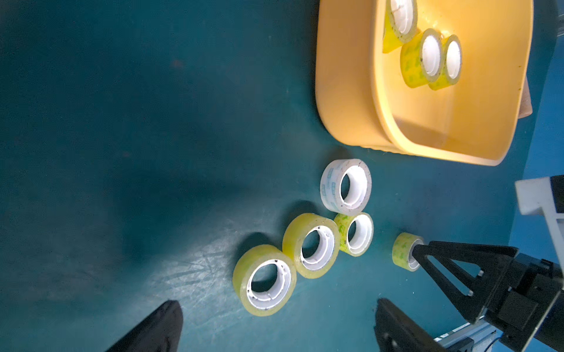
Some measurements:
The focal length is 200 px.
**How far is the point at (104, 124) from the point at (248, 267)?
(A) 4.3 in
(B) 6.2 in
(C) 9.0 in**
A

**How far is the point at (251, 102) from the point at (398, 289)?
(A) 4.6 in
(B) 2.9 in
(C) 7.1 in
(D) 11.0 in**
D

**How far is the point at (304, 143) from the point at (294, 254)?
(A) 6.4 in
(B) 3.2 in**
B

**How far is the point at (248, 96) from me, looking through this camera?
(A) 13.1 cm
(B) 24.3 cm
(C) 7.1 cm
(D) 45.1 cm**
A

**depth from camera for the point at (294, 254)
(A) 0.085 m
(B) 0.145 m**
B

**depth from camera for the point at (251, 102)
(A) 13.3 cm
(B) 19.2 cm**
A

